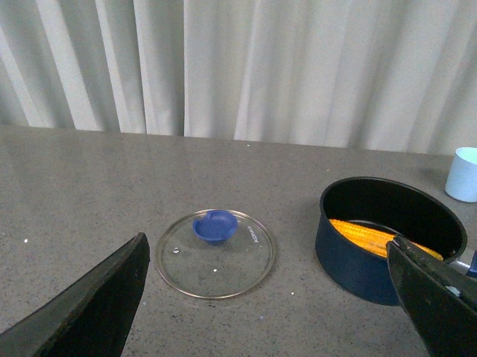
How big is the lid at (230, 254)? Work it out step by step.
True size: about 16.7 cm
Opposite edges: (156, 254), (274, 254)
Size in the image = 274 - 156 = 118 px
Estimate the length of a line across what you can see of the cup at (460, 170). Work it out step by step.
True size: about 9.8 cm
Opposite edges: (460, 147), (460, 200)
Size in the image = 200 - 147 = 53 px
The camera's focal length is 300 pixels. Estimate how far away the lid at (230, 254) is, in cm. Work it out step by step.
Depth = focal length * true size / size in the image = 300 * 16.7 / 118 = 42.5 cm
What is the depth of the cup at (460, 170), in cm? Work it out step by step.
Depth = focal length * true size / size in the image = 300 * 9.8 / 53 = 55.5 cm
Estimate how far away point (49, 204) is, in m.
0.52
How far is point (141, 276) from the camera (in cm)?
9.4
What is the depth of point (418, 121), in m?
0.68
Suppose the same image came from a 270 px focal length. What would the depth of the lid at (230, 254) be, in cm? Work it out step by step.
Depth = focal length * true size / size in the image = 270 * 16.7 / 118 = 38.2 cm
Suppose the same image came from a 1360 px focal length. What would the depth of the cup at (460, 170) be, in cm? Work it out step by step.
Depth = focal length * true size / size in the image = 1360 * 9.8 / 53 = 251.5 cm
